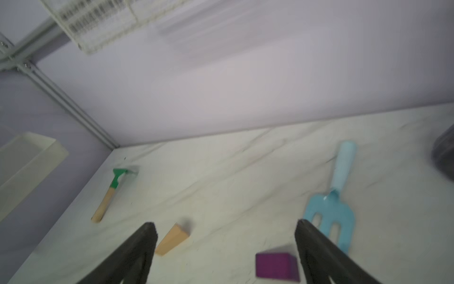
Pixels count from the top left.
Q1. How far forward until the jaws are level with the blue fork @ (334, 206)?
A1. Close to 128 millimeters.

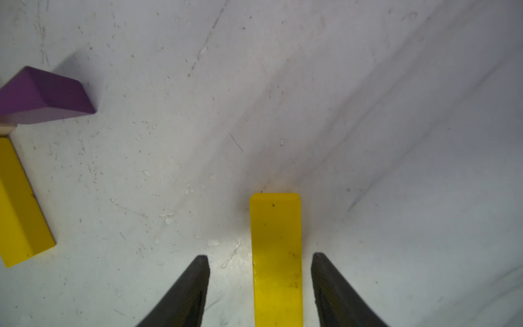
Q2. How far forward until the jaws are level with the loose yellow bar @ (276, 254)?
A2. Close to 13 millimeters.

